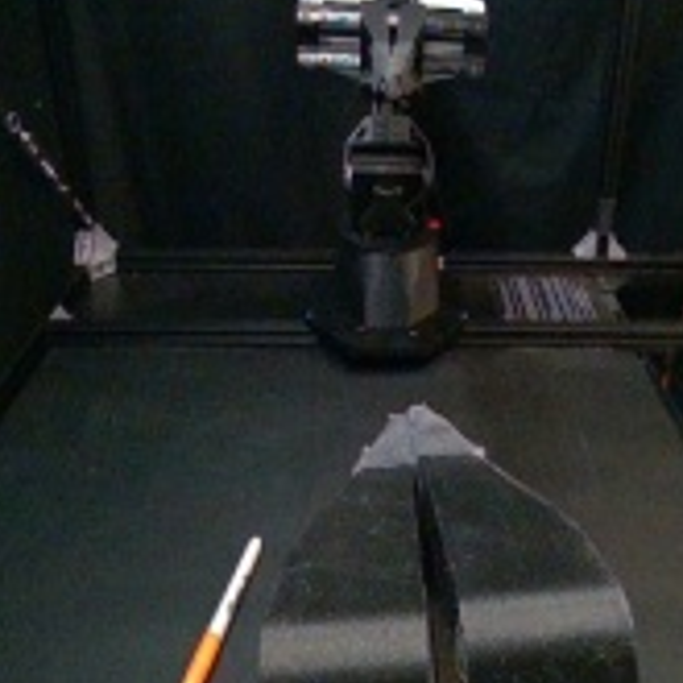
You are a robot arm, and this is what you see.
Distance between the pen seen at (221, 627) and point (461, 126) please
approx. 650mm
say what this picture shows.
a dark workspace seen from a gripper's camera, with a robot arm mounted at the back and a thin orange and white stick-like object lying near the front.
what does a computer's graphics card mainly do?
it handles the work of drawing images and video for the screen.
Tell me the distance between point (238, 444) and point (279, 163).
approx. 438mm
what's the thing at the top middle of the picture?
it's a robot arm, mostly black with some silvery parts near the top.
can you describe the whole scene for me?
the camera looks over a pair of dark gripper fingers with pale tips, across a dark flat surface. a thin object with an orange end and a whitish end lies to the left of the fingers. at the back a black robot arm stands by a dark frame, with dark curtain-like material behind it.
